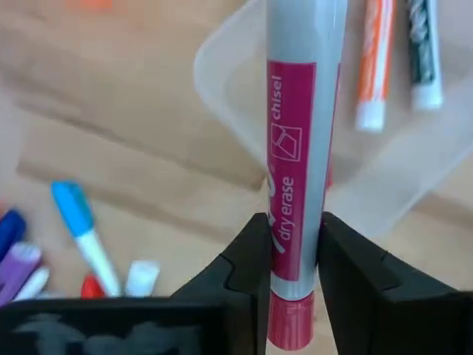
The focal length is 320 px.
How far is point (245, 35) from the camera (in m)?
0.21
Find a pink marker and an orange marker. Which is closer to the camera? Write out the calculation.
Pink marker: pixel (305, 21), depth ≈ 6.8 cm
Orange marker: pixel (378, 72), depth ≈ 20.6 cm
Depths: 6.8 < 20.6
Closer: pink marker
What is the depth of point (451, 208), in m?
0.24
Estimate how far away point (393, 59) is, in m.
0.21
